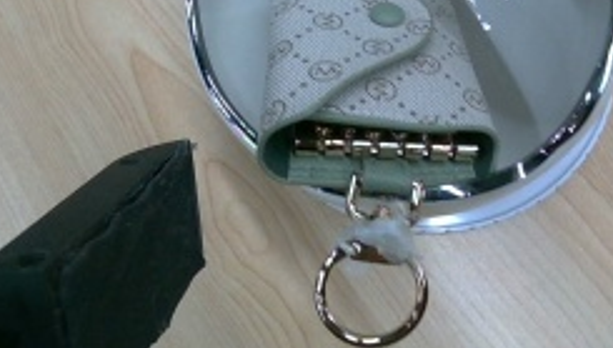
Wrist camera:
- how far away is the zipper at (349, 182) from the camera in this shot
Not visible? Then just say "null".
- null
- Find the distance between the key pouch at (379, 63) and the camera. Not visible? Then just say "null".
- roughly 13.8 cm
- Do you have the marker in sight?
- no
